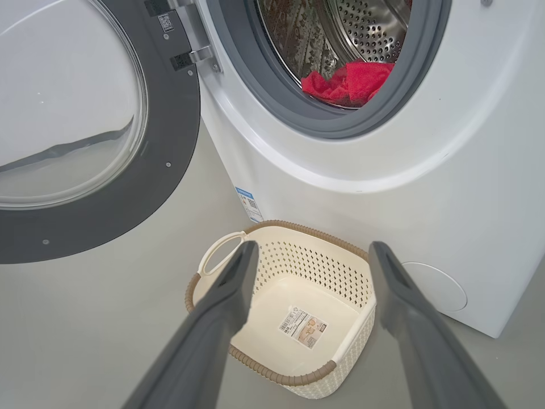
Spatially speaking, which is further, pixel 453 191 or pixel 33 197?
pixel 33 197

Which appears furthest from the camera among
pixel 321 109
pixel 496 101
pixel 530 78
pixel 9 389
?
pixel 9 389

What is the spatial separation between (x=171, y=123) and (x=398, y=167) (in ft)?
1.147

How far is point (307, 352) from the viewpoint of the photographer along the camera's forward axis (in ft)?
1.424

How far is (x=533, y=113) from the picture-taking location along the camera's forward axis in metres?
0.180

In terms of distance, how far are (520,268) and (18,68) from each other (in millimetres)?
617

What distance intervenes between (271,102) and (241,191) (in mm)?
262

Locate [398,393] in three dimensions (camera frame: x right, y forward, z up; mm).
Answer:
(169, 355, -257)

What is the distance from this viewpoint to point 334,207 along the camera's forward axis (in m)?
0.432

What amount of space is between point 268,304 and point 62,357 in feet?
1.383

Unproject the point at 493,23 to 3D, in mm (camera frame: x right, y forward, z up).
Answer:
(160, 180, 133)

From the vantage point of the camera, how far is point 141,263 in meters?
0.739

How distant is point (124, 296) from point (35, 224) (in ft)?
0.972

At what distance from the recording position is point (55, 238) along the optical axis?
0.453 metres

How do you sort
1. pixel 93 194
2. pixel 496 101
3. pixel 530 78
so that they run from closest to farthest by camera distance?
pixel 530 78 → pixel 496 101 → pixel 93 194

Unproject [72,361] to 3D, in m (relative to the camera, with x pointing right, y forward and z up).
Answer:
(-0.381, 0.559, -0.300)

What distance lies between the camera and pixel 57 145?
40.7 centimetres

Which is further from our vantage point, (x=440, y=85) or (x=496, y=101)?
(x=440, y=85)

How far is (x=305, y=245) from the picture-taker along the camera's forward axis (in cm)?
49.5

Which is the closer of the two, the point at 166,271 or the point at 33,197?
the point at 33,197

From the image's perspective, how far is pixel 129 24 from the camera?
378 millimetres

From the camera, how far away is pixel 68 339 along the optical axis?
1.996 ft

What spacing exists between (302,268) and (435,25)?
43.3cm
